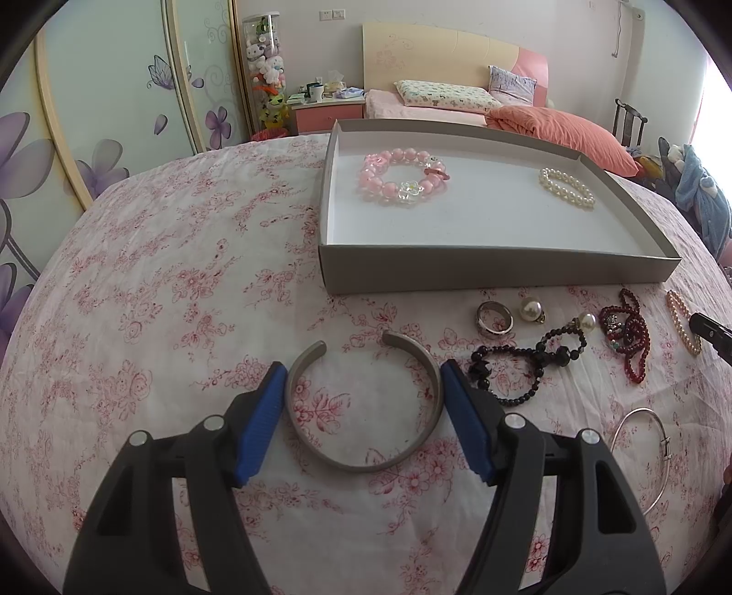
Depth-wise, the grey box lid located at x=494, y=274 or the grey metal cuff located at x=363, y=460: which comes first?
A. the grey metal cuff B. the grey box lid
A
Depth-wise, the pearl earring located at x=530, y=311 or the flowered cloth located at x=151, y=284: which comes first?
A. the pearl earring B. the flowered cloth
A
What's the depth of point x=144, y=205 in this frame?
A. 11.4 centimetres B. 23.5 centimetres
B
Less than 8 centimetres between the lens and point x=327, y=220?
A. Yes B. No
B
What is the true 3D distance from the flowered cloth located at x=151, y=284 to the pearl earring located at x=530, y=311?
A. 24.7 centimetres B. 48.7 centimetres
A
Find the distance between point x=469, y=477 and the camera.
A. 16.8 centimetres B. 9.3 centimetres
B
